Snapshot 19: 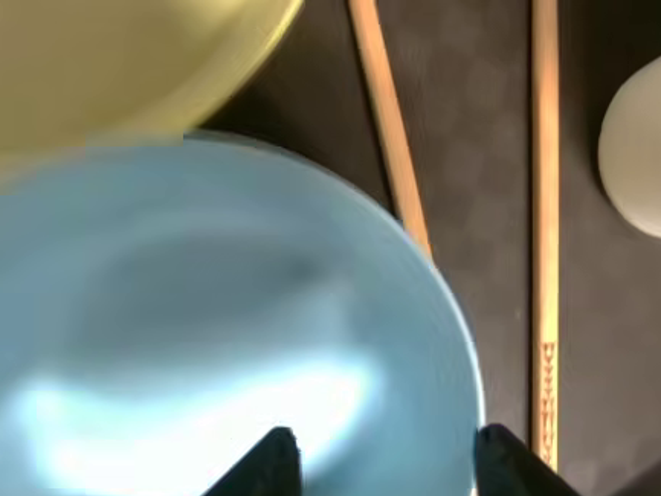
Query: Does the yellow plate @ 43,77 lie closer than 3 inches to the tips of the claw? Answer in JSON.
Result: {"result": false}
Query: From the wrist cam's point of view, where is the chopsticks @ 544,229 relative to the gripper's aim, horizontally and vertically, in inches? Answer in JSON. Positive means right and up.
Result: {"right_in": 2.0, "up_in": 0.6}
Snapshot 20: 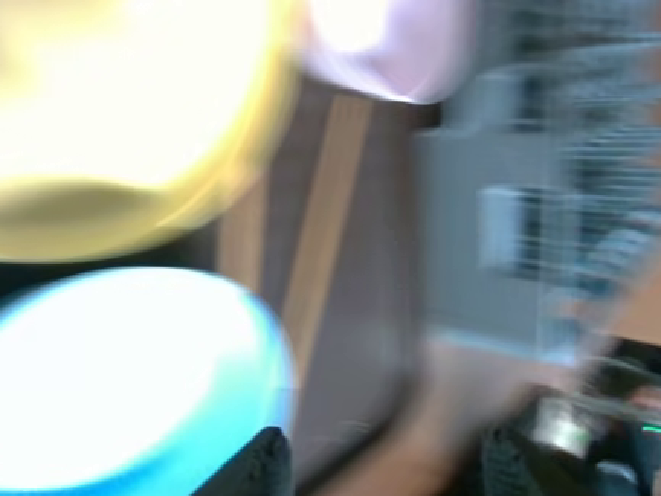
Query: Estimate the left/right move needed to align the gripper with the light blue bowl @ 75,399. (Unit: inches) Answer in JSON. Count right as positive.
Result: {"right_in": -4.6}
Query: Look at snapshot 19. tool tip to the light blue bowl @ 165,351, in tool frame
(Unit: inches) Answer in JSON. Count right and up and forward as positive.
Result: {"right_in": -2.1, "up_in": 0.0, "forward_in": 1.3}
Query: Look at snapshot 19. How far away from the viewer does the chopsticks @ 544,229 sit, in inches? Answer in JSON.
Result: {"result_in": 6.2}
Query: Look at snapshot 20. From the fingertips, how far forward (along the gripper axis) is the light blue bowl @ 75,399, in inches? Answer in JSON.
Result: {"result_in": 3.1}
